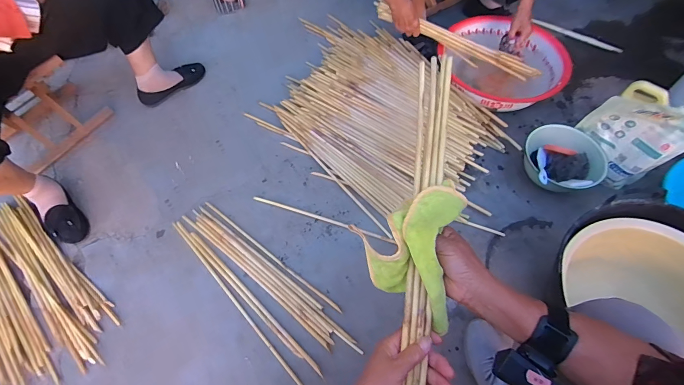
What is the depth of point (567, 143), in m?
0.846
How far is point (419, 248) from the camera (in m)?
0.382
